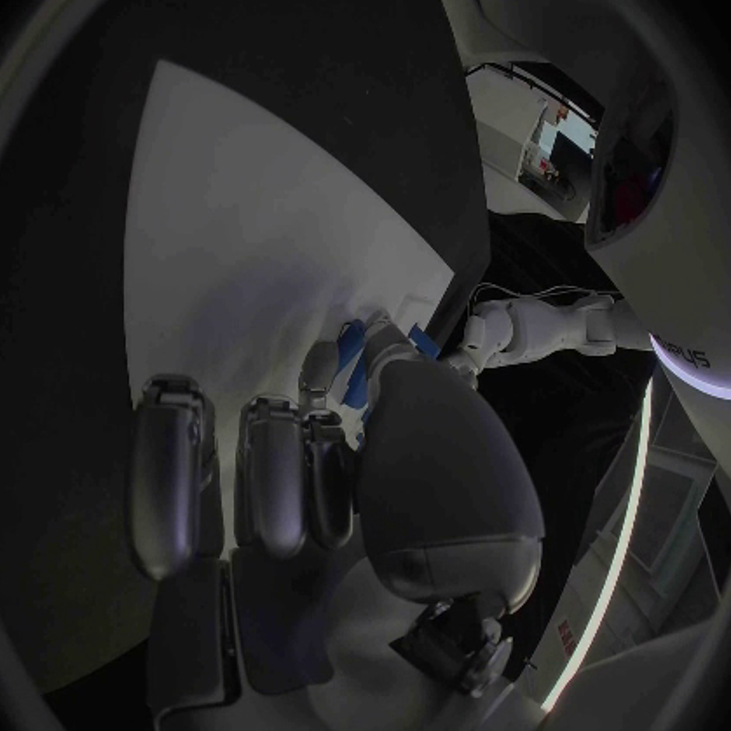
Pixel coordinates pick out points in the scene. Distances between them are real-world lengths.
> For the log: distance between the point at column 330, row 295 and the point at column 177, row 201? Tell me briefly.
Just about 0.098 metres.
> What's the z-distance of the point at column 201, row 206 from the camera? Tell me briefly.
Roughly 0.059 metres from the viewpoint.
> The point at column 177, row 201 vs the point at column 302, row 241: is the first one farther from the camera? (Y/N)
N
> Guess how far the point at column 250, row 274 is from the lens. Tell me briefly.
It's 0.089 metres away.
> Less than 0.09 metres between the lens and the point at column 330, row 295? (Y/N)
N
